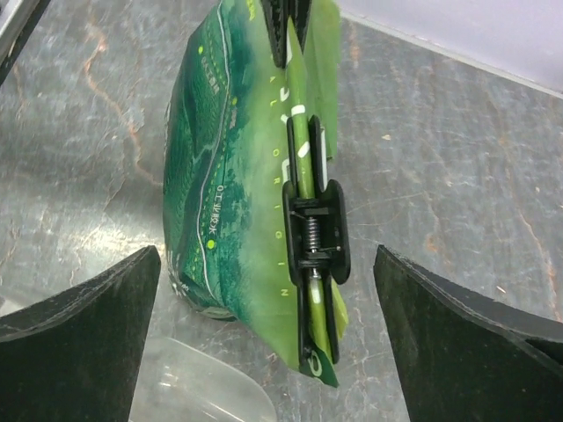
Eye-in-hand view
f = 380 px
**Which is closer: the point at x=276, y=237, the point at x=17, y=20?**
The point at x=276, y=237

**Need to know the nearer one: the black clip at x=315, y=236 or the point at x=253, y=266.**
The black clip at x=315, y=236

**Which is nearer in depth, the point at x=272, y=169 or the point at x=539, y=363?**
The point at x=539, y=363

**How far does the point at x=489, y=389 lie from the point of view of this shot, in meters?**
0.074 m

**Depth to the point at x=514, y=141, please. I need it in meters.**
0.473 m

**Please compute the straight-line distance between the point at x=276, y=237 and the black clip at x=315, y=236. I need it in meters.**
0.038 m

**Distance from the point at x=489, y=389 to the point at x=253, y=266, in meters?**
0.122 m

